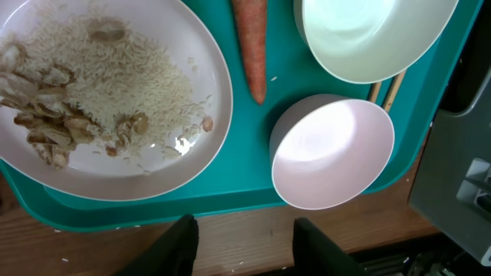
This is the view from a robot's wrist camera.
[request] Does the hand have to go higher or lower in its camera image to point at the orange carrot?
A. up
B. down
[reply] A
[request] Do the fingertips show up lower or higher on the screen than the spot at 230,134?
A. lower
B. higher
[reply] A
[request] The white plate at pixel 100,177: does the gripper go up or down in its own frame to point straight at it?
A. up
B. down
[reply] B
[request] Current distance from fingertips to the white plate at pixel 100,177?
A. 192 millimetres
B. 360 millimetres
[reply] A
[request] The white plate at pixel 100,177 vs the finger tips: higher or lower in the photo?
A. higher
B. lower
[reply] A
